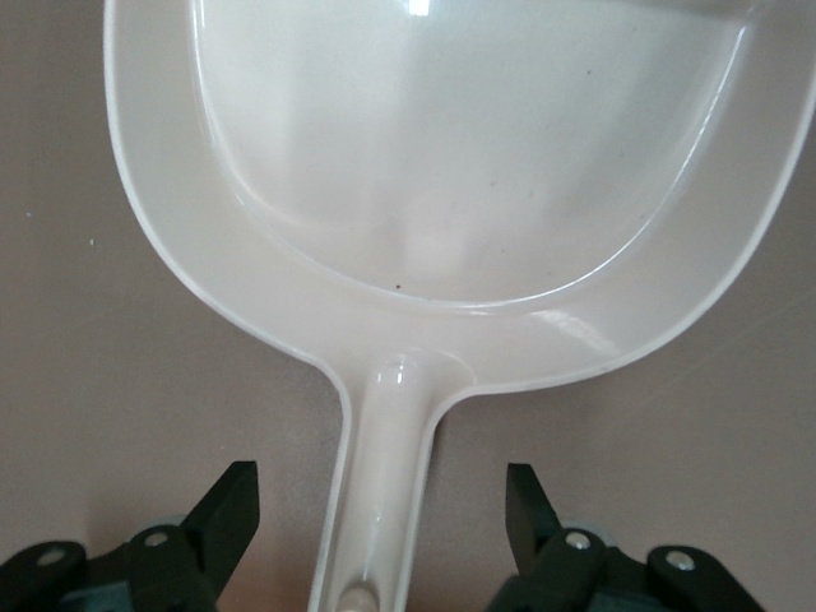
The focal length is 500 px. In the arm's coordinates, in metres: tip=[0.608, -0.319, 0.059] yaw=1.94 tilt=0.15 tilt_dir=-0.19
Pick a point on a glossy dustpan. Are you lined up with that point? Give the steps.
Glossy dustpan: at (451, 200)
Spot straight below the gripper: (387, 470)
Error right in the image ≈ 0.023 m
Error up in the image ≈ 0.097 m
Image right, in the arm's axes = (cos(yaw), sin(yaw)) = (cos(1.94), sin(1.94)) = (-0.361, 0.933)
Image up, in the arm's axes = (-sin(yaw), cos(yaw)) = (-0.933, -0.361)
Move = error right * image right + error up * image up = 0.023 * (-0.361, 0.933) + 0.097 * (-0.933, -0.361) = (-0.099, -0.014) m
Target = tip + move = (0.608, -0.319) + (-0.099, -0.014) = (0.509, -0.333) m
Length of the move = sqrt((-0.099)^2 + (-0.014)^2) = 0.100 m
Lined up (within 0.02 m)? 0.100 >= 0.02, so no
